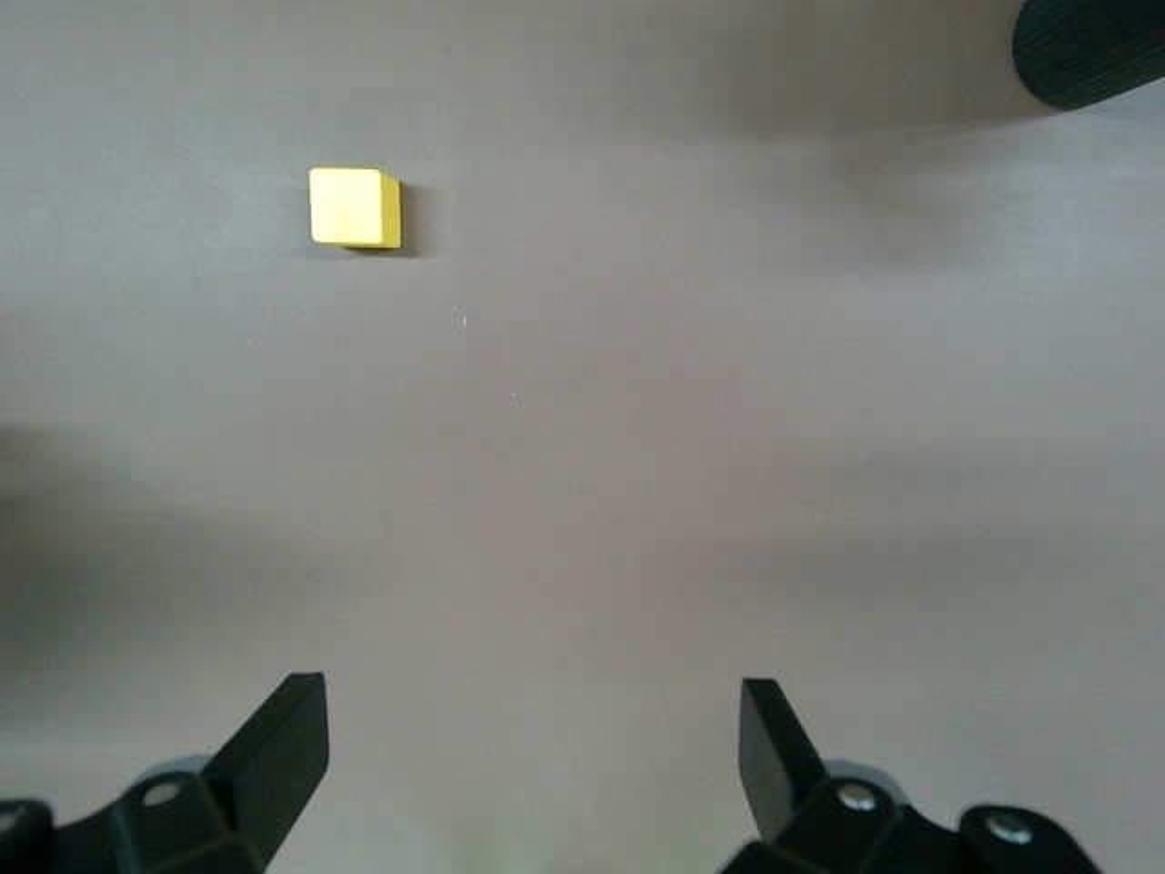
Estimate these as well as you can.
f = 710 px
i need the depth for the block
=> about 0.486m
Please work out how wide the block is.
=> about 0.063m
